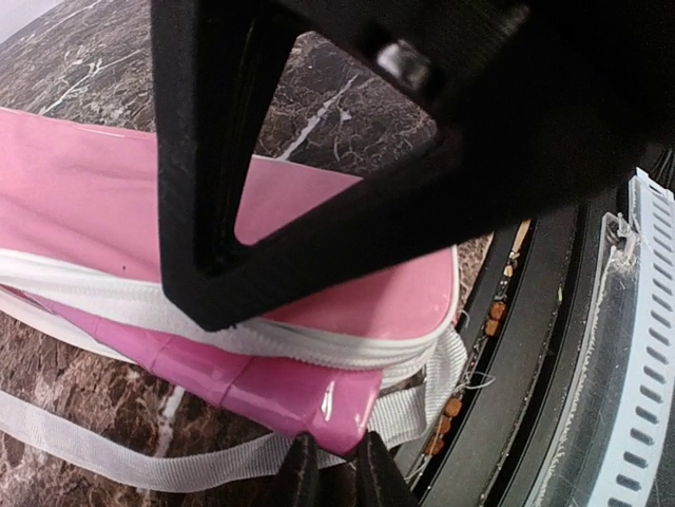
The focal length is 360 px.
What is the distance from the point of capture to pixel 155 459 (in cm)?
11.0

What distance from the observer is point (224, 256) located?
0.069m

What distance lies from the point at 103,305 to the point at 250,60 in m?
0.096

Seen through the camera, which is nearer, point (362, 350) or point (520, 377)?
point (362, 350)

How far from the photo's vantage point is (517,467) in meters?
0.109

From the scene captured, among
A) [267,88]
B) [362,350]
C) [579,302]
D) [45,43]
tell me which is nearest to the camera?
[267,88]

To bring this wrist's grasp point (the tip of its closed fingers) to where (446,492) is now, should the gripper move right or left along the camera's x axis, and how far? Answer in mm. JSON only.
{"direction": "right", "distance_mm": 40}

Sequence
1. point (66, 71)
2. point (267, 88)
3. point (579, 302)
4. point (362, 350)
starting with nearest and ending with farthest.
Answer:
point (267, 88) < point (362, 350) < point (579, 302) < point (66, 71)

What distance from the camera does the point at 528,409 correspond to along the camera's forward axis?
0.396 feet

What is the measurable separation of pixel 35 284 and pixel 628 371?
0.255m

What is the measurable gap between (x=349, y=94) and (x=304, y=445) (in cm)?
19.6

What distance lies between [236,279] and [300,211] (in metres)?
0.096

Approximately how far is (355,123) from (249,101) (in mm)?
147

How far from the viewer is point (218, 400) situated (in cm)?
9.7

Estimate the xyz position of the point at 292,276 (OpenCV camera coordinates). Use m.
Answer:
(-0.006, 0.003, 0.056)

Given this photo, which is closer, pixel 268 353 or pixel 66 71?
pixel 268 353

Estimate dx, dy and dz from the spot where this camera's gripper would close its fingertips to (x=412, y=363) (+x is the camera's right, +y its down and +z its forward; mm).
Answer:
(25, -19, 18)

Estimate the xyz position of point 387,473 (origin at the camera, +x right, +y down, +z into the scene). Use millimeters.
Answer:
(13, 48, 69)

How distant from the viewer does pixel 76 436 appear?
0.111 metres

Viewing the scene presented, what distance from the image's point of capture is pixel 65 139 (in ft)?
0.600

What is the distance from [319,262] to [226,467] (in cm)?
10.1

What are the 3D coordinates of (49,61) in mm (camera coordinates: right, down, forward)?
(-298, -206, 268)

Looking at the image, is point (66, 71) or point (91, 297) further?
point (66, 71)

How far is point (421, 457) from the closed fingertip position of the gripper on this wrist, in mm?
43

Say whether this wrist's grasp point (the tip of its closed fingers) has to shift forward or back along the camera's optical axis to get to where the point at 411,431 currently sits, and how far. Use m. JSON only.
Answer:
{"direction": "forward", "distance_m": 0.024}

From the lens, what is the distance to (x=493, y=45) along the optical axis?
26 millimetres

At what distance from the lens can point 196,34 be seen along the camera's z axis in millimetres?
38
